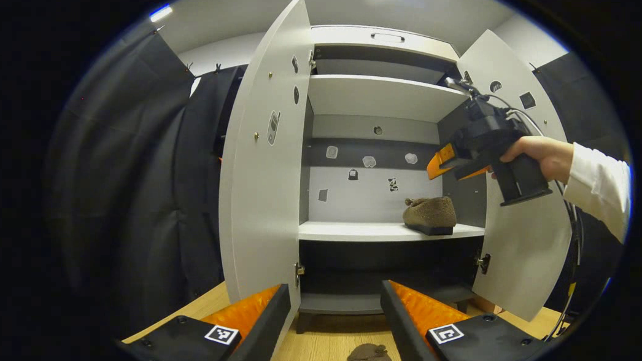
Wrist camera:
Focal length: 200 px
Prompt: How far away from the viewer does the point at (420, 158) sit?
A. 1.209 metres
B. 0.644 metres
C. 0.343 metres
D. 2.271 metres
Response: B

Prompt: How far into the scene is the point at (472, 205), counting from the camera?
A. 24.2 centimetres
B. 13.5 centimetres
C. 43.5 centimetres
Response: C

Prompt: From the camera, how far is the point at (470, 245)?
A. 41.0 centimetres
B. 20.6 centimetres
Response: A

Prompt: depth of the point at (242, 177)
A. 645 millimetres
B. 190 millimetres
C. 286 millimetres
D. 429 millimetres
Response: B

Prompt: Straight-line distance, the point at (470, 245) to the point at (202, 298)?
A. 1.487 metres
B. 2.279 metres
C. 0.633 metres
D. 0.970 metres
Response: D

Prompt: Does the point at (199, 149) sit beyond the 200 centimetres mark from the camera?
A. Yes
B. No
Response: B

